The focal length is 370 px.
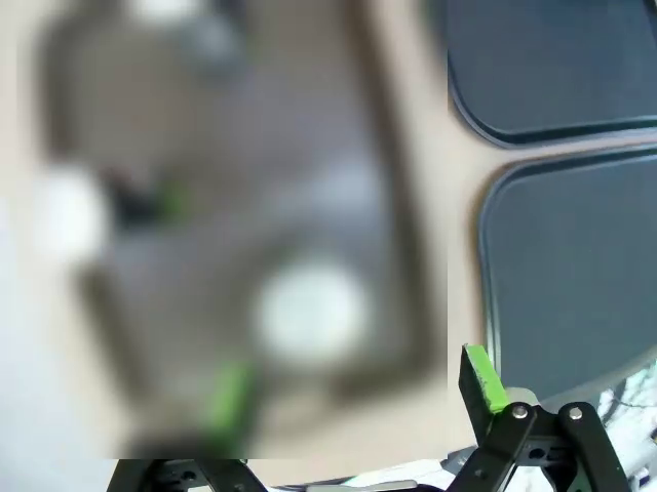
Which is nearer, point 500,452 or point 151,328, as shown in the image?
point 500,452

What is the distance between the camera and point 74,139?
0.846ft

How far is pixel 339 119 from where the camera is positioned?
26.8 centimetres

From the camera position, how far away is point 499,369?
315 mm

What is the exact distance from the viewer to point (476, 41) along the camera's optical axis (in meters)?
0.258

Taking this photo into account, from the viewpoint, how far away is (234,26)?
0.247 meters

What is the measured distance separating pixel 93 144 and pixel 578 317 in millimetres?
478

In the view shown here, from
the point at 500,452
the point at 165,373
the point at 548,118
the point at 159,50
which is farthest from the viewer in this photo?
the point at 165,373

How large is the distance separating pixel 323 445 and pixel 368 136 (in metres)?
0.282

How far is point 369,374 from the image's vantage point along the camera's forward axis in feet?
1.020

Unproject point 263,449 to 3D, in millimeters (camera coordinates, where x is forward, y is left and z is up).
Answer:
(327, 64, -195)

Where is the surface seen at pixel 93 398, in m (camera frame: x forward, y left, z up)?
(0.313, 0.245, -0.154)

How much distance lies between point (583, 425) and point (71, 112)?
38.0cm

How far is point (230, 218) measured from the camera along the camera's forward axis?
11.00 inches

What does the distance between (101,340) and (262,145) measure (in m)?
0.233

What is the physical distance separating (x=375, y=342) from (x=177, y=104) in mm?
252

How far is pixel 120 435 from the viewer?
12.74 inches

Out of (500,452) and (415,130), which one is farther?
(415,130)

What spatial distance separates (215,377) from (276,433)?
3.19 inches

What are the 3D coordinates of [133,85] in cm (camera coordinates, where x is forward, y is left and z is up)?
(25.2, 15.7, 13.4)

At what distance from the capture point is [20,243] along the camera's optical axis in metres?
0.276

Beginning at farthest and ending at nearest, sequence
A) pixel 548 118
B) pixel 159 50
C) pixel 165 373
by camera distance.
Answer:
pixel 165 373 → pixel 548 118 → pixel 159 50
